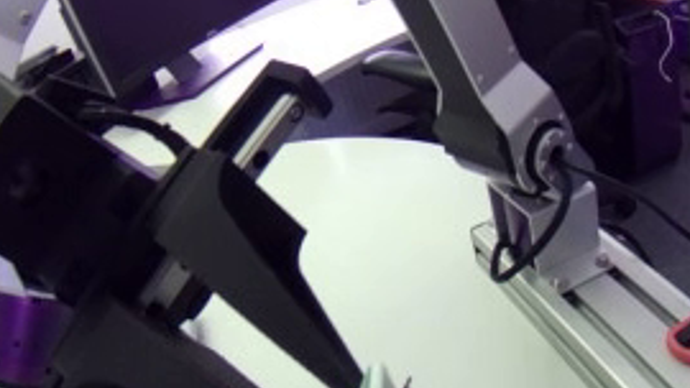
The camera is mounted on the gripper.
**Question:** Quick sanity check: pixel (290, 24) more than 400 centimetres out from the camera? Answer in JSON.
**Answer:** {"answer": false}

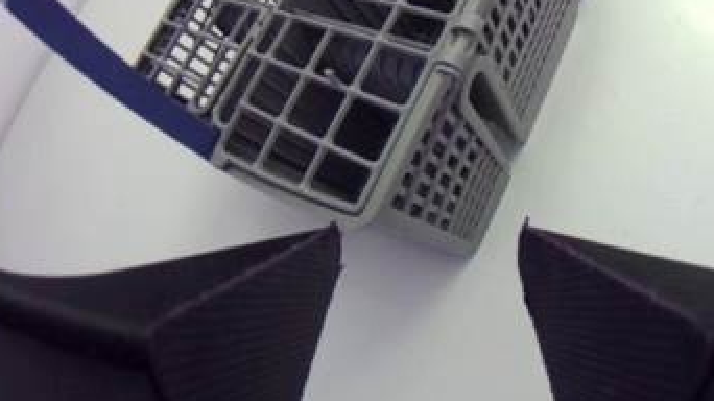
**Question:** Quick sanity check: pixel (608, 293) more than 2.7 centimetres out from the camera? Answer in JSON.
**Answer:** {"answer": true}

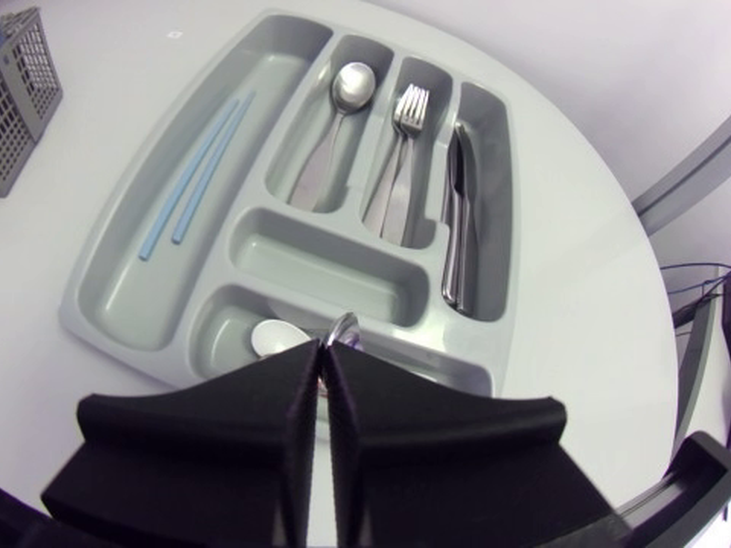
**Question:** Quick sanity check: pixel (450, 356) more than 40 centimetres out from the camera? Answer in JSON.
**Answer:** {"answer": false}

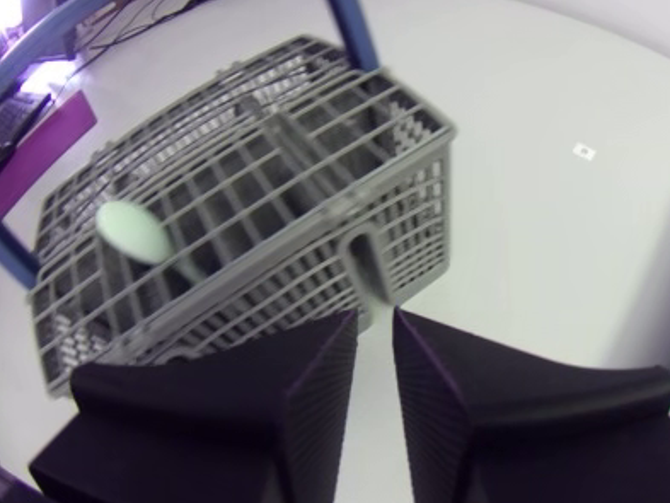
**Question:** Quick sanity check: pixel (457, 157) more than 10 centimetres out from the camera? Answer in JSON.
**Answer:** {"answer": true}

